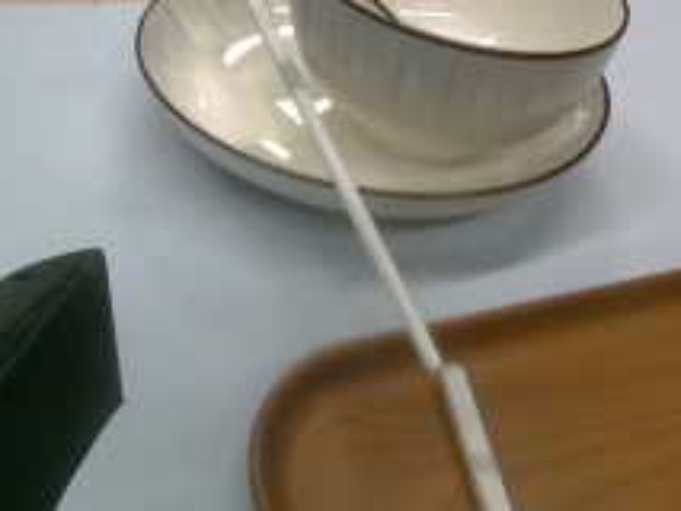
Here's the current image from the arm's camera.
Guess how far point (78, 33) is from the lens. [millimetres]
304

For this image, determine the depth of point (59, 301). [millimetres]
78

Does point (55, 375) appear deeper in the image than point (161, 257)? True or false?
False.

